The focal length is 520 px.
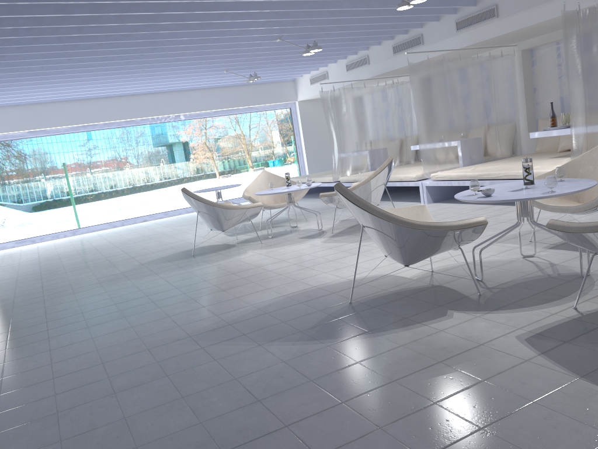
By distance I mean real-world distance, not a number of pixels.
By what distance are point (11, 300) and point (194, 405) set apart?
3.47 meters

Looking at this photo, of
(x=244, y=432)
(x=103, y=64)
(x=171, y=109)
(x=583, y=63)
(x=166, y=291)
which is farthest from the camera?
(x=171, y=109)

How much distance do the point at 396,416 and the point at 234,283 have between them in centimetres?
248

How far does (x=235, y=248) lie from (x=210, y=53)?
3138mm

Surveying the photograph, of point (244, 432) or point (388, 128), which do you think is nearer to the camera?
point (244, 432)

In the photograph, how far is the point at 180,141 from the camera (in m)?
12.2

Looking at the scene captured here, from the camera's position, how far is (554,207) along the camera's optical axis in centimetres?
376

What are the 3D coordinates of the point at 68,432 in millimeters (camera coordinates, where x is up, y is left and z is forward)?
(-853, 946, 2122)

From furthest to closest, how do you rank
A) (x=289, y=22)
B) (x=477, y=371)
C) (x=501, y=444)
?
(x=289, y=22) → (x=477, y=371) → (x=501, y=444)

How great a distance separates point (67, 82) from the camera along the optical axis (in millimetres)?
7778

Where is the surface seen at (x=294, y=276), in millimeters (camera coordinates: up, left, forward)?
(-412, 35, 4131)

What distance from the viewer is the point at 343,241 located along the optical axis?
5.23m

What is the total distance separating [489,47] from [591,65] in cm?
256

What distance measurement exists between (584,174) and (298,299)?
2470 mm

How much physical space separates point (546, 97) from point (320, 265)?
510 cm

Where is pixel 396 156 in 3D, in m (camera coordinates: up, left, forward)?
(1.23, -1.77, 9.44)

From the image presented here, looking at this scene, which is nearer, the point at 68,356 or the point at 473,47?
the point at 68,356

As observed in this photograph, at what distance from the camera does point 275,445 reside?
5.92ft

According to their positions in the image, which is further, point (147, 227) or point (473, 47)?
point (147, 227)

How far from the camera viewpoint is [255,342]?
2.81 meters

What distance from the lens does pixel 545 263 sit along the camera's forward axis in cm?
344

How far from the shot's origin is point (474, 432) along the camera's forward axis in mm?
1699

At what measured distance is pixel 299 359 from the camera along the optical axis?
250 cm
